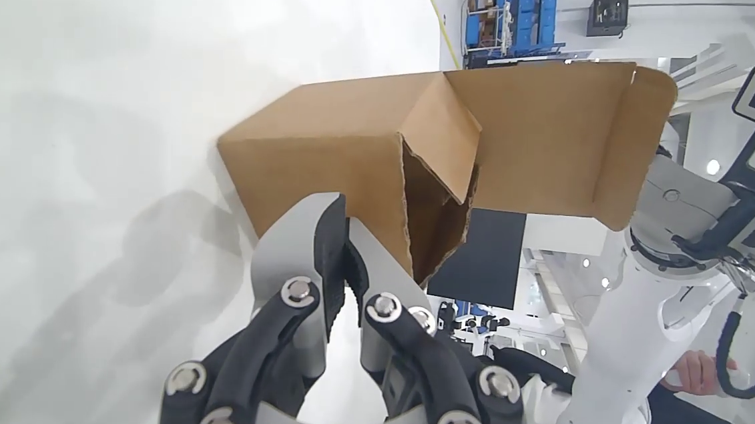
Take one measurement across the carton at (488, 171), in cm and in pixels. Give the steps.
True size ~ 18.9 cm
Opposite edges: (239, 195), (653, 156)
Size in pixels = sqrt((653 - 239)**2 + (195 - 156)**2) = 416 px
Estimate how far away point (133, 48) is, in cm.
10.5
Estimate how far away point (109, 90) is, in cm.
10.0
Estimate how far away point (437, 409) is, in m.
0.064
